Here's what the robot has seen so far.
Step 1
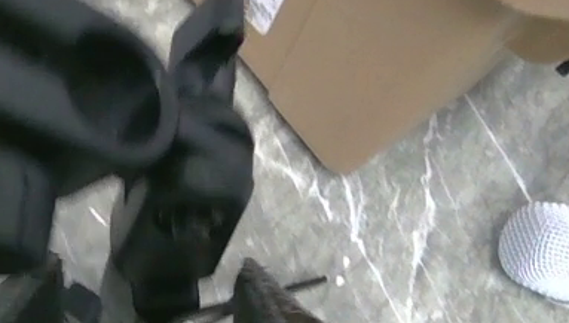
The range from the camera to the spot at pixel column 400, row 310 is 0.313 m.
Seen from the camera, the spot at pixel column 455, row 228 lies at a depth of 0.345 m.
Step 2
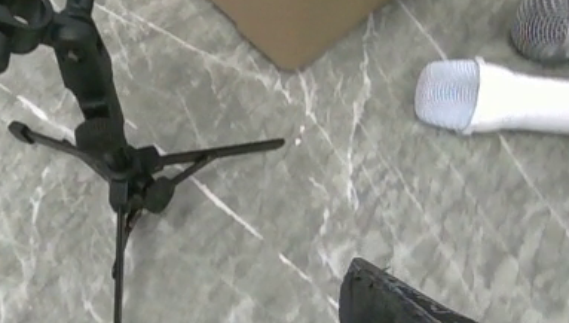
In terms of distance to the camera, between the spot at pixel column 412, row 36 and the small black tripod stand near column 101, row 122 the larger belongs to the spot at pixel column 412, row 36.
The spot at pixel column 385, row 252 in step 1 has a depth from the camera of 0.325 m.
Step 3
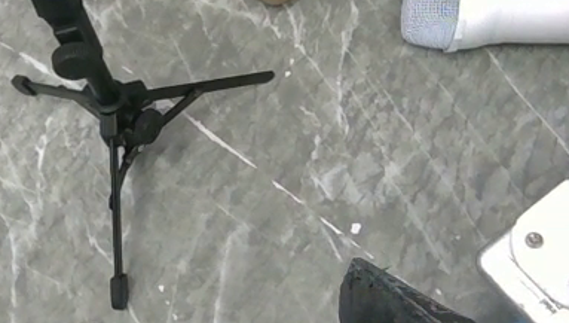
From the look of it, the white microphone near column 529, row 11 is 0.438 m from the camera.
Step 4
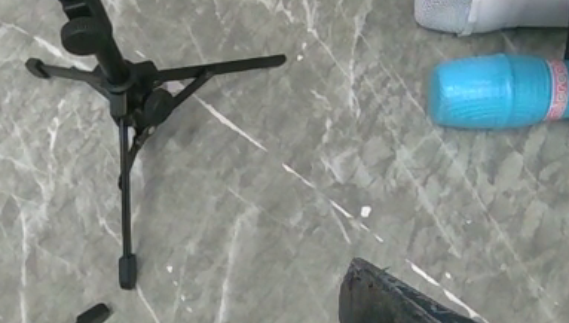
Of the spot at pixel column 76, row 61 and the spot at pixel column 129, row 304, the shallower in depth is the spot at pixel column 129, row 304.
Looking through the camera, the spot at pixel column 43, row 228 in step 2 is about 0.410 m away.
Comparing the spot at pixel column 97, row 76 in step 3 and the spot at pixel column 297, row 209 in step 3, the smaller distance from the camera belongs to the spot at pixel column 97, row 76 in step 3.
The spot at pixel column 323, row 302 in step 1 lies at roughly 0.301 m from the camera.
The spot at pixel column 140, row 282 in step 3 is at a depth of 0.402 m.
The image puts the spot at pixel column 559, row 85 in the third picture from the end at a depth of 0.442 m.
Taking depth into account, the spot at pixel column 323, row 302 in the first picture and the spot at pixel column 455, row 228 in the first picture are 0.087 m apart.
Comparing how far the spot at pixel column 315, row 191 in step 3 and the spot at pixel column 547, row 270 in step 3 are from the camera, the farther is the spot at pixel column 315, row 191 in step 3.
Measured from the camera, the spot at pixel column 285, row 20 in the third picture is 0.482 m away.
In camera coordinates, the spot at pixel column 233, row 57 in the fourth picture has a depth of 0.467 m.
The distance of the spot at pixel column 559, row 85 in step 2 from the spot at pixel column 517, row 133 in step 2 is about 0.040 m.
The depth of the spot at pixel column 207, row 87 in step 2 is 0.467 m.
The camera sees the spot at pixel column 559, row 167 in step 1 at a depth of 0.387 m.
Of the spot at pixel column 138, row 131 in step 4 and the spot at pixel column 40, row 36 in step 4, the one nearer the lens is the spot at pixel column 138, row 131 in step 4.
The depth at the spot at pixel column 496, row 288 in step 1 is 0.337 m.
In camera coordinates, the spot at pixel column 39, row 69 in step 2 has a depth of 0.466 m.
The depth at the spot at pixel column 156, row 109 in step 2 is 0.456 m.
